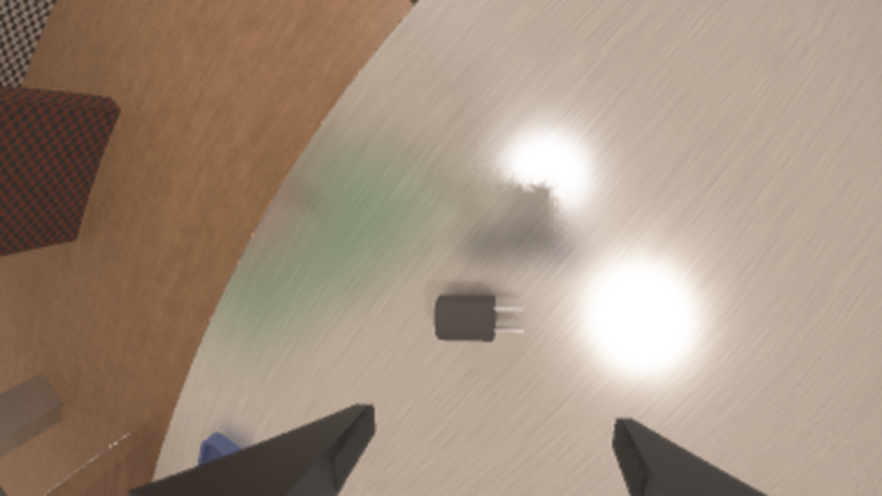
In end-effector terms, how much left/right and up/down until the tool tip points at the charger? [inches] Leave out the unit. Positive means right and up.
(-0.7, 0.1)

to reach the spot at (776, 50) the gripper should move how much each direction in its frame
[inches] Leave out the unit. Use signs: + is right and up and forward.
(6.7, 6.7, 5.0)

Relative to my gripper, is the spot at (834, 350) on the left or the right?
right

how far ahead of the gripper tips is the charger along its axis
[inches] Leave out the unit.
4.5

